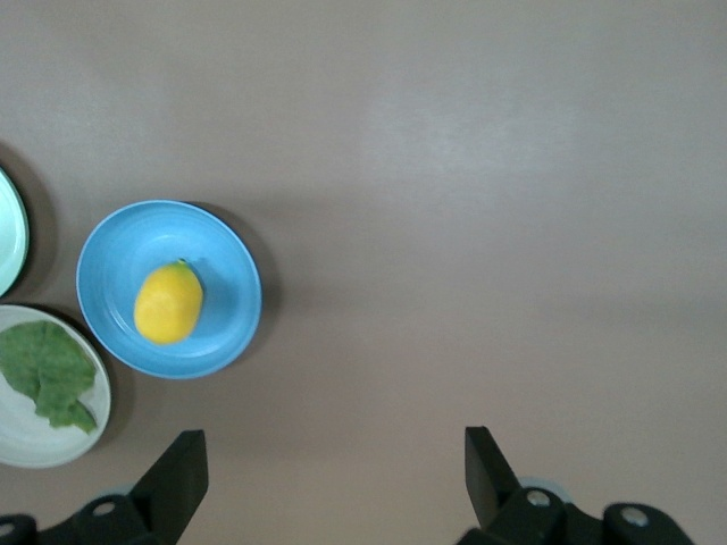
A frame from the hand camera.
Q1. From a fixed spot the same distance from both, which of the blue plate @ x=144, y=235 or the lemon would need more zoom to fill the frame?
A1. the lemon

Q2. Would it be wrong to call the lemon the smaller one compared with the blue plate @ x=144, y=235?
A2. no

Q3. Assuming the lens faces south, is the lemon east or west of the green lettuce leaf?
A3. west

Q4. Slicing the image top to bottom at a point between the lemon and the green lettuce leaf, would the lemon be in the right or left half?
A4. right

